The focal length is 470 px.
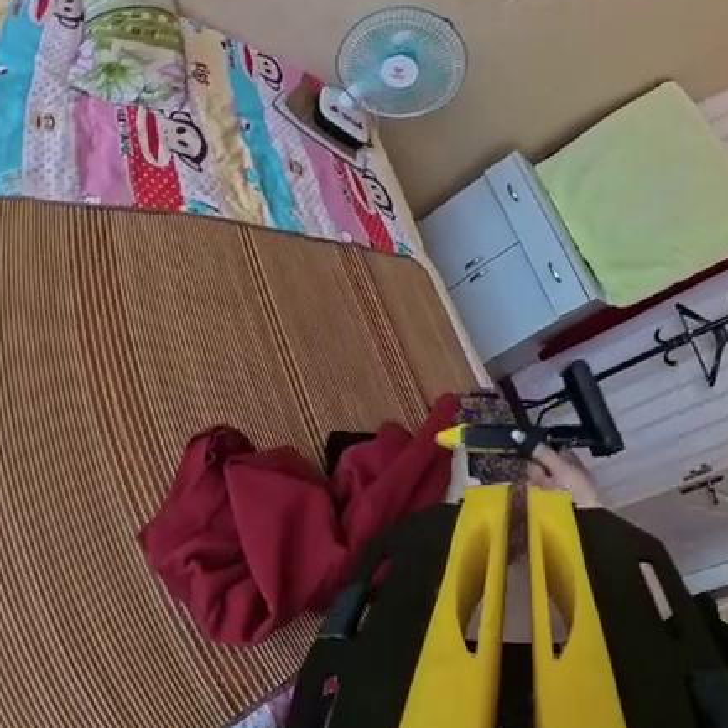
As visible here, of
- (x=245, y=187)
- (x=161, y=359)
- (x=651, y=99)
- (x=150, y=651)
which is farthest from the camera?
(x=651, y=99)

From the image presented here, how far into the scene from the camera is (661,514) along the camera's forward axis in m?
1.808

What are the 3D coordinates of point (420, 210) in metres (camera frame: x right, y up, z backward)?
(0.263, 0.834, -2.565)

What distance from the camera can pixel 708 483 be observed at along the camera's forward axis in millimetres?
1610

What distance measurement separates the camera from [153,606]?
0.531 m

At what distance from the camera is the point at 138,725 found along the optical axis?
42.8 centimetres

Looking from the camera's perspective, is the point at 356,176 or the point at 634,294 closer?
the point at 356,176

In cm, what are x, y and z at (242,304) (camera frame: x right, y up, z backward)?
(-22.9, 11.6, -91.0)

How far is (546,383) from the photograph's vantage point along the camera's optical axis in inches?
96.83

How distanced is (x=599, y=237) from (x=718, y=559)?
1.924 metres

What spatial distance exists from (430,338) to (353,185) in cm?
53.1

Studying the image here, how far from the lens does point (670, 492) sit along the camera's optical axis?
1.699 metres

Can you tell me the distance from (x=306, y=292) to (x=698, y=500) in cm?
187.7

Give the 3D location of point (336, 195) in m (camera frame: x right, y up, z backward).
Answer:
(-0.094, 0.465, -1.326)

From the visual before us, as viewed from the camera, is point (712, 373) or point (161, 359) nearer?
point (161, 359)

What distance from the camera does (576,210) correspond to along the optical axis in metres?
2.223

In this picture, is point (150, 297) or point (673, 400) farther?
point (673, 400)

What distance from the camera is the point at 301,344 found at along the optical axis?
95.8 cm

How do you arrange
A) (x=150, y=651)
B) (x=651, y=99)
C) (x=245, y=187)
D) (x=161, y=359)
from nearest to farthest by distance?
(x=150, y=651) → (x=161, y=359) → (x=245, y=187) → (x=651, y=99)

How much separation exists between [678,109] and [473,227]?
3.954 feet

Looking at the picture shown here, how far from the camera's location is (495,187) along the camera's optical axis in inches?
91.72

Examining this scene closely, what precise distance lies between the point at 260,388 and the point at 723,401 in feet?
7.531

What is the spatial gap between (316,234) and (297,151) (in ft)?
1.023
